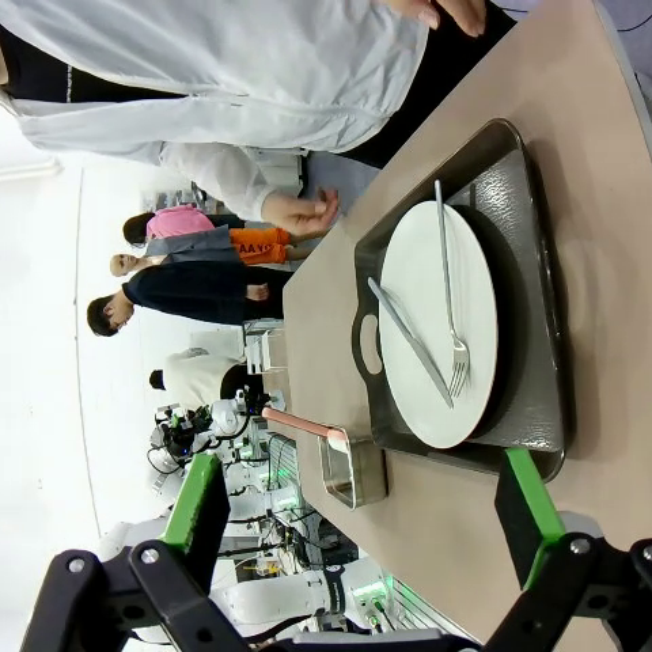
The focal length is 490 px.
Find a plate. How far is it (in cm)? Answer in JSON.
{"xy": [413, 281], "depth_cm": 55.3}
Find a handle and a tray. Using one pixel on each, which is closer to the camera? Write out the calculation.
Handle: pixel (440, 204), depth: about 46.2 cm
Tray: pixel (497, 197), depth: about 41.8 cm
Comparison: 41.8 < 46.2
Answer: tray
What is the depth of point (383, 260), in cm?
61.4
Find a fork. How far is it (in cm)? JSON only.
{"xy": [461, 352], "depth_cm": 46.8}
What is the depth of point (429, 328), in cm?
52.9
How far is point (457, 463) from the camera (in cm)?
49.4
